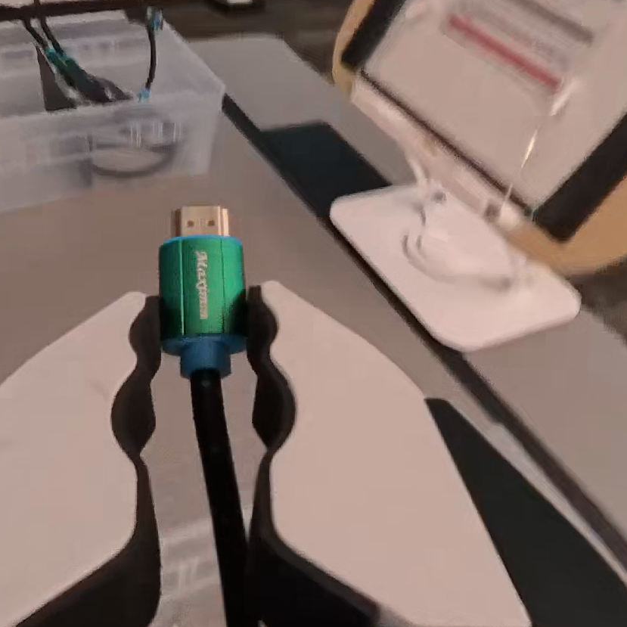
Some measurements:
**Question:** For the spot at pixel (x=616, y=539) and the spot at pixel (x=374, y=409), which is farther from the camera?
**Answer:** The spot at pixel (x=616, y=539)

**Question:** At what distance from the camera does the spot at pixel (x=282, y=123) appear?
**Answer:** 790 mm

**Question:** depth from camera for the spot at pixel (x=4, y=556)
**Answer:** 65 mm

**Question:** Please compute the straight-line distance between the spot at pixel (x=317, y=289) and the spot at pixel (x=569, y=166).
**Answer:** 228 mm

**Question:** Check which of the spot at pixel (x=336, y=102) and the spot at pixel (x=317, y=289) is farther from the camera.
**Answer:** The spot at pixel (x=336, y=102)

